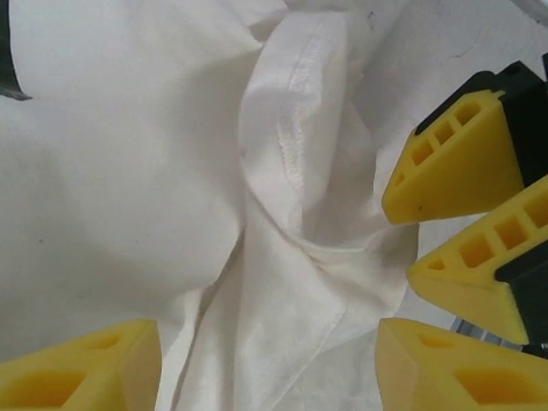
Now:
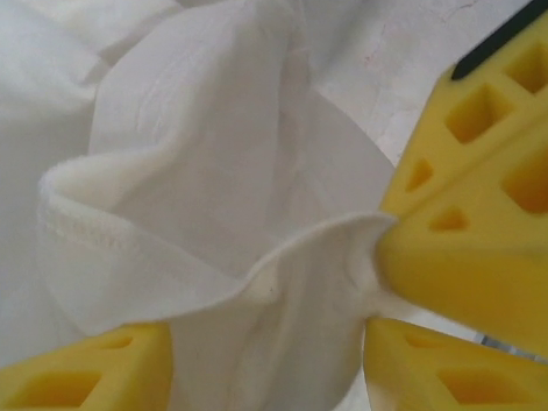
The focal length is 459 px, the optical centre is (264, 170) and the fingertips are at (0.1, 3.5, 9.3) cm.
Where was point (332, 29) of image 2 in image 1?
[366, 52]
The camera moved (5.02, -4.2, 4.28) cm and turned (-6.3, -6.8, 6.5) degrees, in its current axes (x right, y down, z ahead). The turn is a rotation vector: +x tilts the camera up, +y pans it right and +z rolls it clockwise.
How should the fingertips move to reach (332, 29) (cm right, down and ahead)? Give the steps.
Match in image 1: (366, 52)
Lens distortion: small
Without the rotation = (366, 52) rotated by (6.3, 6.8, -6.5) degrees = (412, -24)
Disparity in x = 412 - 332 = 80 px
Pixels from centre = 412 - 264 = 148 px
Depth = (focal length · move right - pixels from centre · move ahead) / disparity = (459 · 5.02 - 148 · 4.28) / 80 = (2304.18 - 633.44) / 80 = 1670.74 / 80 = 20.9 cm
Right of the camera = (x - centre x) · depth / focal length = (332 - 264) · 20.9 / 459 = 3.1 cm
Down from the camera = (y - centre y) · depth / focal length = (29 - 170) · 20.9 / 459 = -6.4 cm
From the fingertips = (right, down, depth) - fingertips = (3.1, -6.4, 20.9) - (0.1, 3.5, 9.3) = (3.0, -9.9, 11.6) cm
Between the fingers? no
